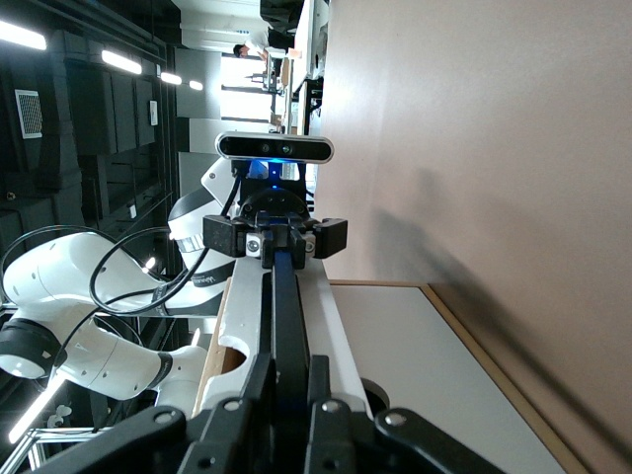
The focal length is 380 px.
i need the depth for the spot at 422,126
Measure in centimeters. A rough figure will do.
About 45 cm

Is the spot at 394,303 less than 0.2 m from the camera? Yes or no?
No

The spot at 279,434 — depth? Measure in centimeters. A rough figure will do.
About 13 cm

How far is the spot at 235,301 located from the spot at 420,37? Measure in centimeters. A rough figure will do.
About 41 cm

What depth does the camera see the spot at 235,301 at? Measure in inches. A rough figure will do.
About 9 in

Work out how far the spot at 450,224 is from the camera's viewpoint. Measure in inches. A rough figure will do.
About 15 in

